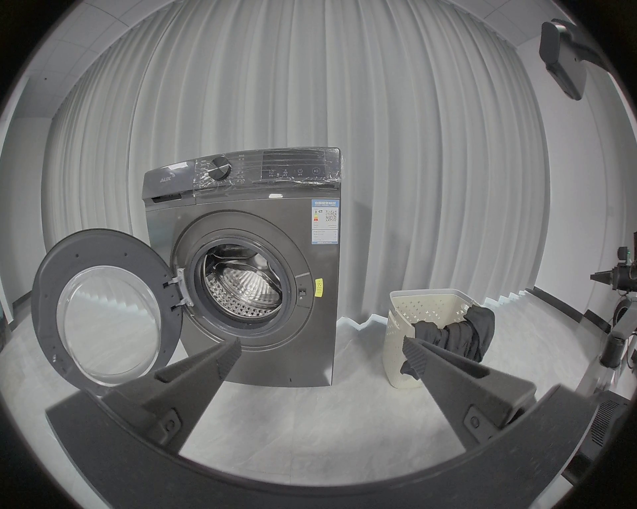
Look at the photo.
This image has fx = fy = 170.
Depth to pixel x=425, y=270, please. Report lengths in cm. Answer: About 95.2 centimeters from the camera.
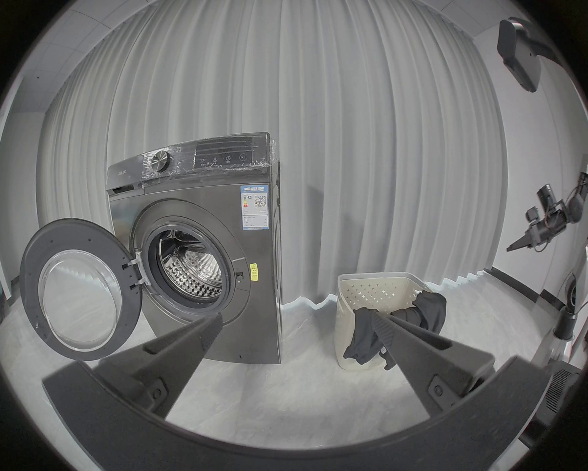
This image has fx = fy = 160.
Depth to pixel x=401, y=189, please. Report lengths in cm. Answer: About 79.2 centimeters from the camera.
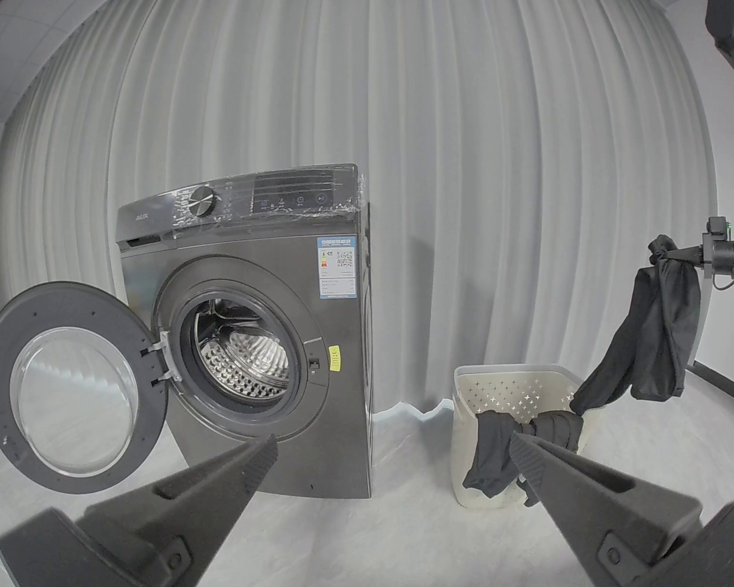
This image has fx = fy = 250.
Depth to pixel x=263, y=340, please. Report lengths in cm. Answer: About 84.0 centimeters from the camera.
